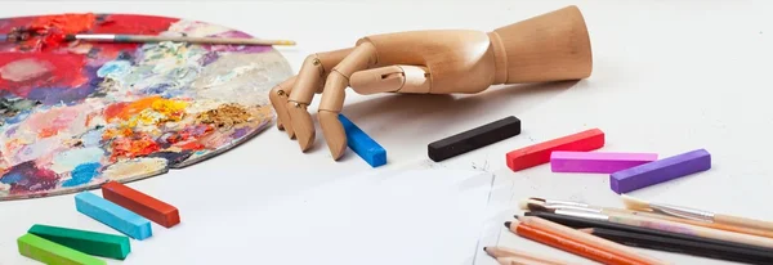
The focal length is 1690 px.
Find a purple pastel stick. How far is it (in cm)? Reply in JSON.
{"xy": [597, 161], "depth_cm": 99.0}
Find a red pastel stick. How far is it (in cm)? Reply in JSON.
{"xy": [553, 146], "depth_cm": 101.2}
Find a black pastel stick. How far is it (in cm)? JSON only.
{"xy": [474, 139], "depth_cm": 103.1}
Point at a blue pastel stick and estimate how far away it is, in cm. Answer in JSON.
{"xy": [114, 215], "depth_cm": 96.0}
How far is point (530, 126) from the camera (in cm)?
106.3
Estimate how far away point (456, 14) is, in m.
1.270
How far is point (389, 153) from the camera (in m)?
1.037
